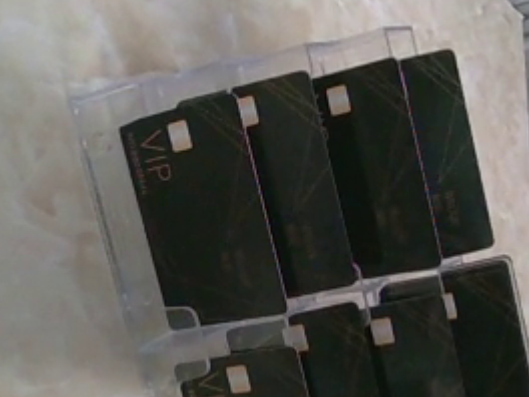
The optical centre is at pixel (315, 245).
What are the camera-frame x, y, z coordinates of the black credit card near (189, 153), in cm? The axes are x right, y down, z forward.

-4.8, -3.5, 30.2

